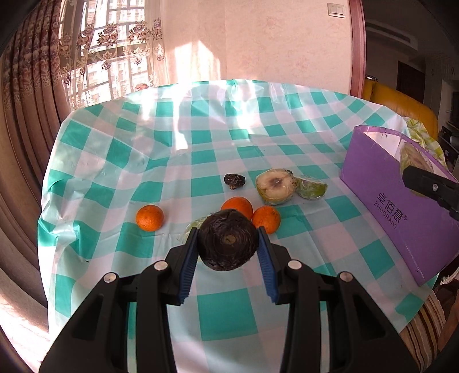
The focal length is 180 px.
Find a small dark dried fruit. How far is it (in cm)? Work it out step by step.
Location: (234, 181)
Edge pixels: (224, 181), (245, 181)
Size in pixels = 245 - 224 = 21 px
Real size: about 3.7 cm
Distance from the camera = focal length * real size / size in pixels = 180 * 3.7 / 21 = 31.7 cm
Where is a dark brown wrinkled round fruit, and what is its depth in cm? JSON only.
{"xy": [228, 244], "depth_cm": 10.7}
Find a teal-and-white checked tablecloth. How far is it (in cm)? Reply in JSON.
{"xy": [129, 161], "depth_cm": 35.7}
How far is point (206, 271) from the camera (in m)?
0.19
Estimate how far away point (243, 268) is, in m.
0.20
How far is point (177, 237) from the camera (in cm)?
23.3
